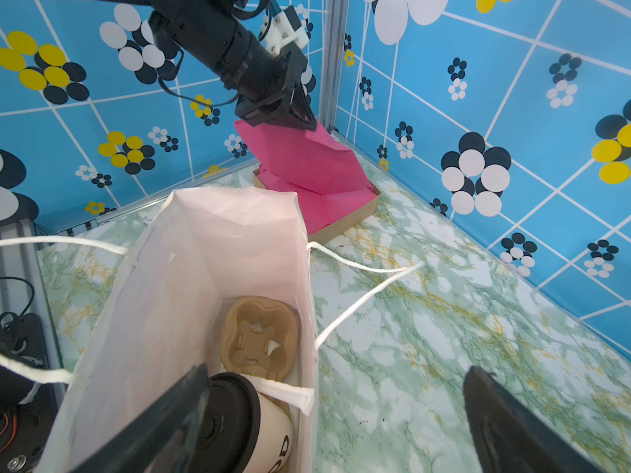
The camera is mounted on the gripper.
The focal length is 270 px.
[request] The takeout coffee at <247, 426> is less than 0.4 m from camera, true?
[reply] yes
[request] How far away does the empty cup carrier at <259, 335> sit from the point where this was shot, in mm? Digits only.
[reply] 420
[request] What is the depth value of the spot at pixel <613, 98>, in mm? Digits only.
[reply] 344
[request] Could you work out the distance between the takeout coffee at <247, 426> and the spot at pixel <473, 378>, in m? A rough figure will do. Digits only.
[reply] 0.23
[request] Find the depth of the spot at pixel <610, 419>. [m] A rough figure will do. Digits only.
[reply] 0.38
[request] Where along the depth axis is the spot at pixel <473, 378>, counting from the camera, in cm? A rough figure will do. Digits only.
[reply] 9
